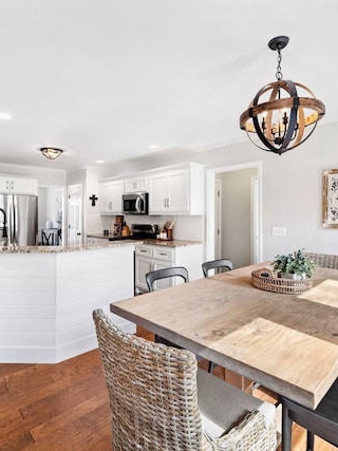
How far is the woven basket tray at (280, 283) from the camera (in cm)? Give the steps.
Edge pixels: (250, 276), (310, 288)
Actual span: about 38.5 cm
Apparent span = sqrt((310 - 250)^2 + (288 - 276)^2) = 61 px
Focal length: about 280 px
Depth = focal length * actual span / apparent span = 280 * 38.5 / 61 = 176.7 cm
